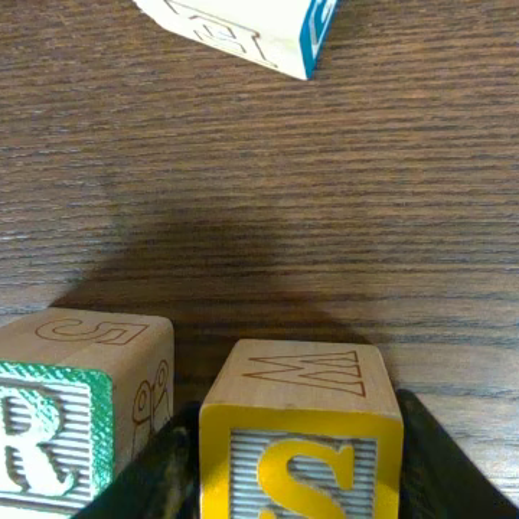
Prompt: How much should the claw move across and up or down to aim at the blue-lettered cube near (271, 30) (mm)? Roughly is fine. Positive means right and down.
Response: -1, -72

